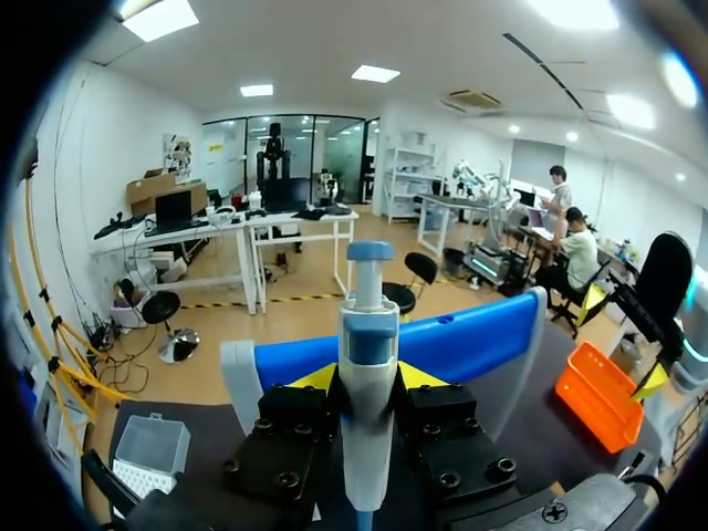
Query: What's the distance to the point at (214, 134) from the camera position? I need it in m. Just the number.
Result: 3.820
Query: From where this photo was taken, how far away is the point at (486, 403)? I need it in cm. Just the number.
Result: 36.1
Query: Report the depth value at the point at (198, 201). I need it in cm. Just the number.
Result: 250.2
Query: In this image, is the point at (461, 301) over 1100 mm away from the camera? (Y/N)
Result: Y
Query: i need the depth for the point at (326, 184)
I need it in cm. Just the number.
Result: 164.3
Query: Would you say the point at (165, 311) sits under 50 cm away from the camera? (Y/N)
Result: N
